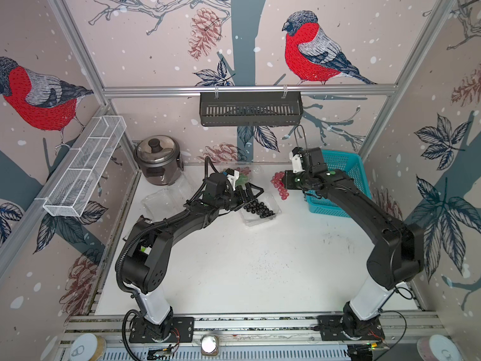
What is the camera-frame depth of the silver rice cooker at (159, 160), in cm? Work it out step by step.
Actual span ≈ 18.9 cm
Edge pixels: (138, 165), (180, 154)
Span in the image = √((180 − 138)² + (165 − 154)²) = 43 px
Focal length ≈ 230 px
Distance = focal length × actual span / span in the image = 230 × 18.9 / 43 = 101.1 cm
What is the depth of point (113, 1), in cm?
74.0
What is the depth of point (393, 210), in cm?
98.6
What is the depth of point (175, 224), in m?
0.558
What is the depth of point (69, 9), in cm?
74.7
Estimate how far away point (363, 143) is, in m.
1.172
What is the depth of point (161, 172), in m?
1.033
